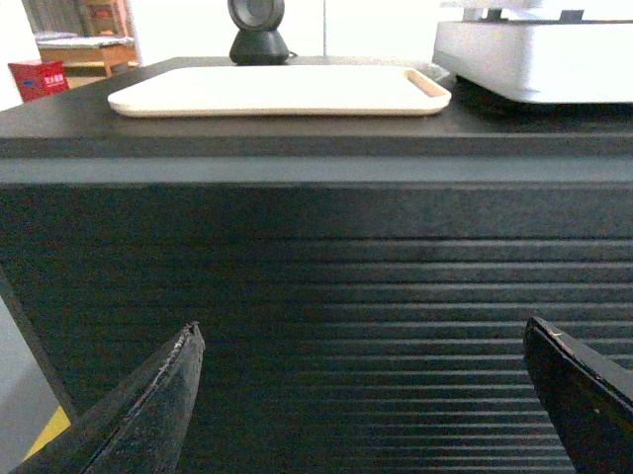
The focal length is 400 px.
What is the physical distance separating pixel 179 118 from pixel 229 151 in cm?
6.9

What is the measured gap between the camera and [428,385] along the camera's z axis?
407 millimetres

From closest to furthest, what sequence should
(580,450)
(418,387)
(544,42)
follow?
(580,450)
(544,42)
(418,387)

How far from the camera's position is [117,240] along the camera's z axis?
13.02 inches

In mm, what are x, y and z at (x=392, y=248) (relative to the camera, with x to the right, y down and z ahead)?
(54, 2, 327)

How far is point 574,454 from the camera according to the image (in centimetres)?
8.0

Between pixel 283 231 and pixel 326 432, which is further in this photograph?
pixel 326 432

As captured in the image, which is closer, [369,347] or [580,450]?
[580,450]

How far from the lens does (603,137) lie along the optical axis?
0.932 ft

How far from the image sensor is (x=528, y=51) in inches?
11.82

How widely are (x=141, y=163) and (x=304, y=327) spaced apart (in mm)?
195

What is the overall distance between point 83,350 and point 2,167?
0.198m

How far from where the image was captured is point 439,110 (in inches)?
13.59

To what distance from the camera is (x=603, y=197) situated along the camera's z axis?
30.0cm

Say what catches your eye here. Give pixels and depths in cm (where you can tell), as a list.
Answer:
- flat beige tray (278, 91)
- red box (39, 78)
- black stand (258, 34): 59.5 cm

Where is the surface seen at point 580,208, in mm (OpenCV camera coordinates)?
(195, -29, 305)

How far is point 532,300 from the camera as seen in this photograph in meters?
0.350

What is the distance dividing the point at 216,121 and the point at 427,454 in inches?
16.85
